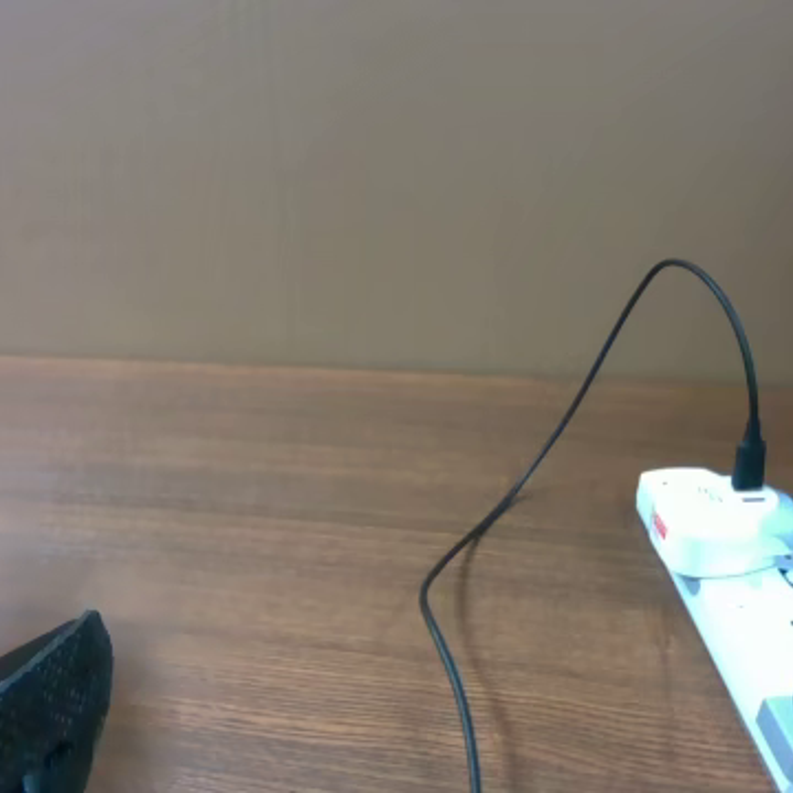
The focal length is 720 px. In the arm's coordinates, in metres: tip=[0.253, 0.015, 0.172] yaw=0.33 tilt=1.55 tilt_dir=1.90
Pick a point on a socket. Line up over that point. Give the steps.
Socket: at (739, 576)
Spot straight below the gripper: below the image
Gap right in the image ~ 0.140 m
Gap up in the image ~ 0.207 m
Image right, in the arm's axes = (cos(yaw), sin(yaw)) = (cos(0.33), sin(0.33)) = (0.946, 0.324)
Image up, in the arm's axes = (-sin(yaw), cos(yaw)) = (-0.324, 0.946)
Move = gap right * image right + gap up * image up = 0.140 * (0.946, 0.324) + 0.207 * (-0.324, 0.946) = (0.065, 0.241) m
Goal = tip + move = (0.253, 0.015) + (0.065, 0.241) = (0.318, 0.256) m
Distance to move = sqrt(0.065**2 + 0.241**2) = 0.250 m
Lined up already (within 0.02 m)? 0.250 >= 0.02, so no
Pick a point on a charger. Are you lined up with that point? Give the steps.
Charger: at (721, 523)
Spot straight below the gripper: below the image
Gap right in the image ~ 0.129 m
Gap up in the image ~ 0.215 m
Image right, in the arm's axes = (cos(yaw), sin(yaw)) = (cos(0.33), sin(0.33)) = (0.946, 0.324)
Image up, in the arm's axes = (-sin(yaw), cos(yaw)) = (-0.324, 0.946)
Move = gap right * image right + gap up * image up = 0.129 * (0.946, 0.324) + 0.215 * (-0.324, 0.946) = (0.052, 0.245) m
Goal = tip + move = (0.253, 0.015) + (0.052, 0.245) = (0.305, 0.260) m
Distance to move = sqrt(0.052**2 + 0.245**2) = 0.250 m
Lined up (within 0.02 m)? 0.250 >= 0.02, so no
